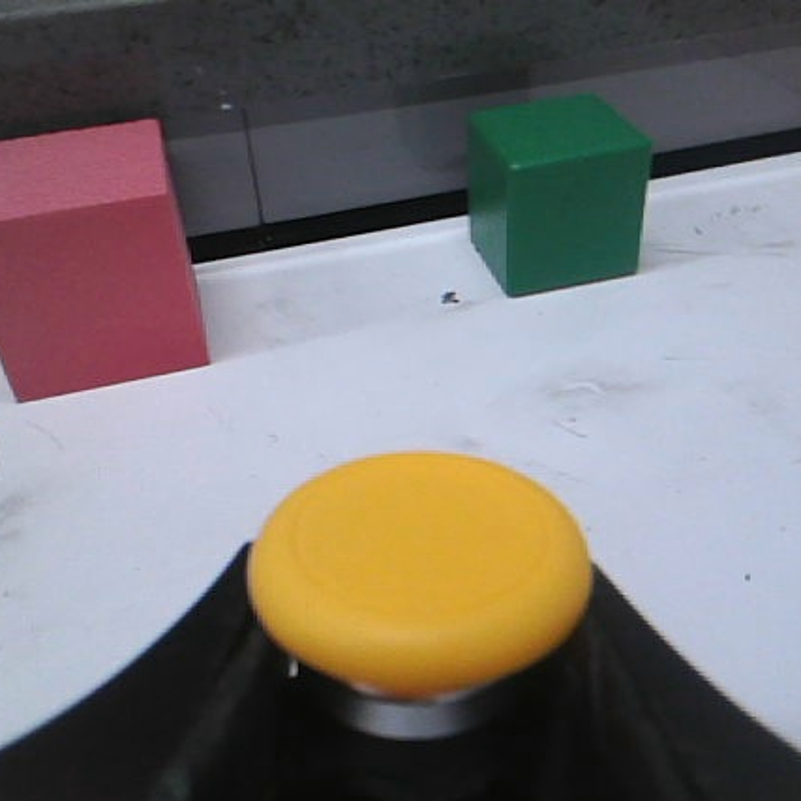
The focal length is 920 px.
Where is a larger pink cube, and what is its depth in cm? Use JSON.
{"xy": [64, 233], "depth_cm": 25.5}
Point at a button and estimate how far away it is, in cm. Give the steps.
Pixel: (411, 573)
Opposite edges: (248, 574), (591, 574)
Apparent size = 591 − 248 = 343 px
Physical size ≈ 3.8 cm
Depth = focal length × physical size / apparent size = 920 × 3.8 / 343 = 10.2 cm
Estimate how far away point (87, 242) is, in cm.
25.8
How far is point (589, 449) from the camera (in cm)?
25.2
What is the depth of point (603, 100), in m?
0.355
